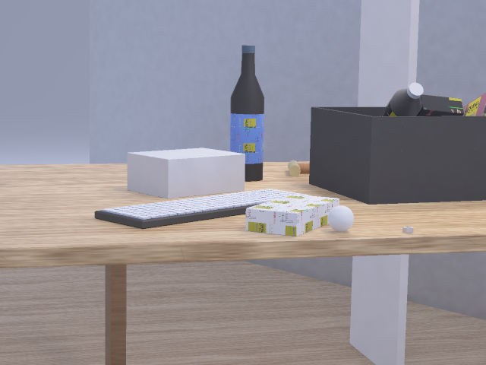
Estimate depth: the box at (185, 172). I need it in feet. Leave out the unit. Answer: 6.5
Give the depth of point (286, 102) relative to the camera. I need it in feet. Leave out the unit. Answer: 18.0
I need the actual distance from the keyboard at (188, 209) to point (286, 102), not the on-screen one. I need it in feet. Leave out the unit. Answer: 12.5
